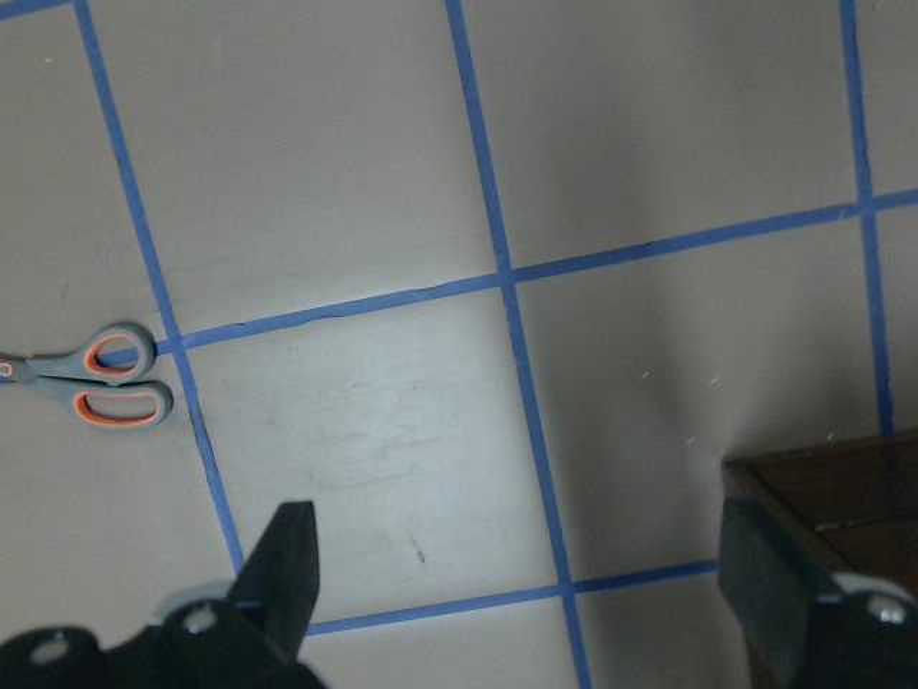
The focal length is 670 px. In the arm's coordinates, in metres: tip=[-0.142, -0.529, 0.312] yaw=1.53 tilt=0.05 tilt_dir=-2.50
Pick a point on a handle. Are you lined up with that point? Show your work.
Handle: at (75, 394)
Spot straight below the gripper: (510, 323)
Offset right in the image ≈ -0.307 m
Offset up in the image ≈ -0.046 m
Image right, in the arm's axes = (cos(yaw), sin(yaw)) = (cos(1.53), sin(1.53)) = (0.041, 0.999)
Image up, in the arm's axes = (-sin(yaw), cos(yaw)) = (-0.999, 0.041)
Move = offset right × image right + offset up × image up = -0.307 × (0.041, 0.999) + (-0.046) × (-0.999, 0.041) = (0.033, -0.309) m
Goal = tip + move = (-0.142, -0.529) + (0.033, -0.309) = (-0.109, -0.838) m
Length of the move = √(0.033² + (-0.309)²) = 0.311 m
Lined up (within 0.02 m)? 0.311 ≥ 0.02, so no
